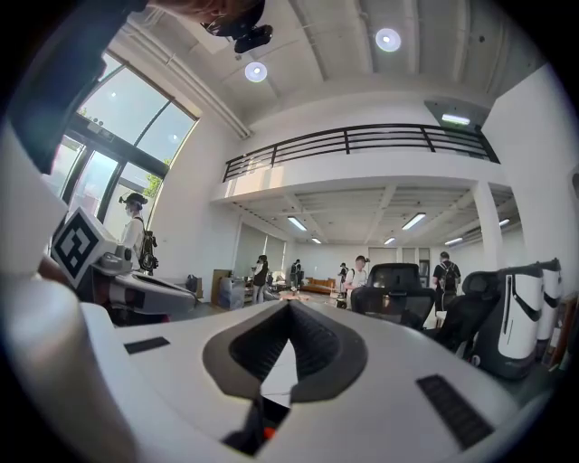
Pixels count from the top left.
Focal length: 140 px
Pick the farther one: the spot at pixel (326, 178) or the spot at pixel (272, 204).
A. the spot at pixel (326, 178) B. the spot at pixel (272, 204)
B

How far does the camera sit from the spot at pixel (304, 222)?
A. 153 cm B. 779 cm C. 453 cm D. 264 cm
C

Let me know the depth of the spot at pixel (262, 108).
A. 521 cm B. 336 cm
B

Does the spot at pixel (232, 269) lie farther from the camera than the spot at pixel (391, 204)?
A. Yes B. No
A

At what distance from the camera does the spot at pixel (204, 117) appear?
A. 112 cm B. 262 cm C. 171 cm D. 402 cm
B

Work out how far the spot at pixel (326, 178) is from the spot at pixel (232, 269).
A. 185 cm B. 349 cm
B

